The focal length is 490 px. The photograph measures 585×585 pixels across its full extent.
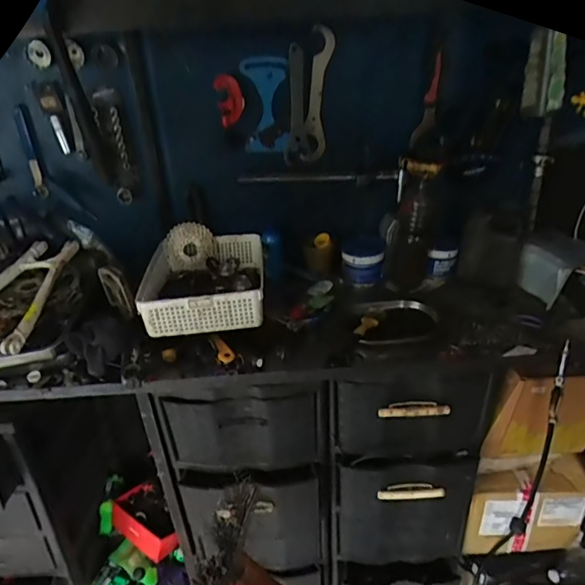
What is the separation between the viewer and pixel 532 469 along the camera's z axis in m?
1.187

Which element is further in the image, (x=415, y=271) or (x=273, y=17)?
(x=415, y=271)

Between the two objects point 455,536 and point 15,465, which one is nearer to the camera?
point 15,465

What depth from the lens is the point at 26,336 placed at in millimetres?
839

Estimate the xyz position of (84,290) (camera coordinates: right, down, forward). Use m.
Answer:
(-0.434, -0.004, 1.012)

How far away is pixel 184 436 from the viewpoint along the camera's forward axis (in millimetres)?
1005

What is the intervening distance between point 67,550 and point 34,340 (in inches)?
24.41

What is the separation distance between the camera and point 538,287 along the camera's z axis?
3.577ft

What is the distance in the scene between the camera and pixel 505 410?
1034 millimetres

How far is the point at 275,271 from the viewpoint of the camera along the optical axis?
3.921 ft

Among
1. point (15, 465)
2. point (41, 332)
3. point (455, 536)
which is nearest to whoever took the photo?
point (41, 332)

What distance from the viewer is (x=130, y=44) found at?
964mm

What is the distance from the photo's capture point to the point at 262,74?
102.4 cm

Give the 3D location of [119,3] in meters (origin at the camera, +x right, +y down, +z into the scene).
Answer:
(-0.273, -0.458, 0.769)

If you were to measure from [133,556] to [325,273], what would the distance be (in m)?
0.943

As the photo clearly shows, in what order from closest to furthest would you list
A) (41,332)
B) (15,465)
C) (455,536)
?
(41,332) < (15,465) < (455,536)

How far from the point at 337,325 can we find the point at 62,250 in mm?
642

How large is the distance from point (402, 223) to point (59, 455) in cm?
123.3

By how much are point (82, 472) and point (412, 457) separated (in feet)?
3.508

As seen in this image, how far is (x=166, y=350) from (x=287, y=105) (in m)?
0.579

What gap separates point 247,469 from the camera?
3.411 feet

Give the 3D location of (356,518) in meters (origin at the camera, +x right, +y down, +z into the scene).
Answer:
(0.142, 0.504, 1.083)

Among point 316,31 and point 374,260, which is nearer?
point 316,31
